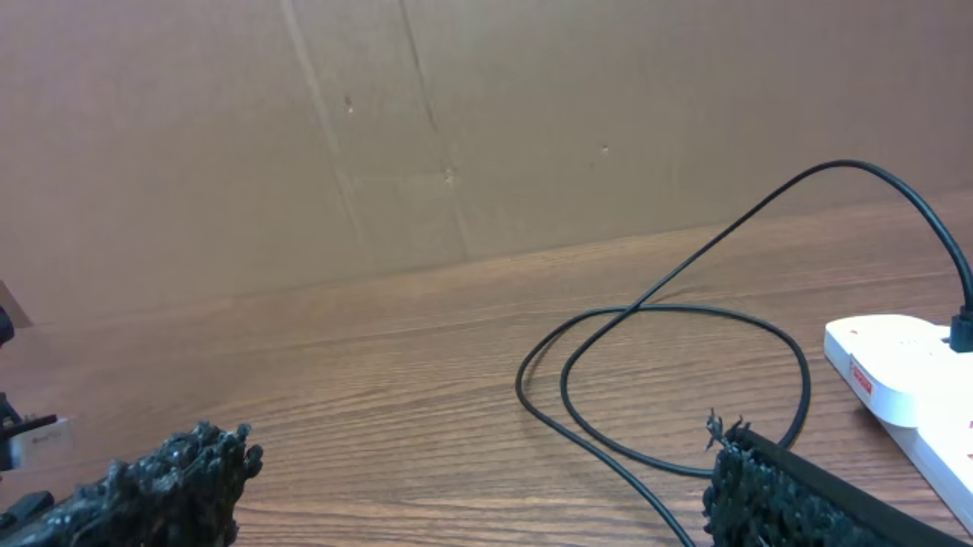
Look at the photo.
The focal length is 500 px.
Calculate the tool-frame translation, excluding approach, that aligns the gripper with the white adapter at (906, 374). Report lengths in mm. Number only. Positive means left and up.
[-231, -91]
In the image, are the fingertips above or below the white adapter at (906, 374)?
below
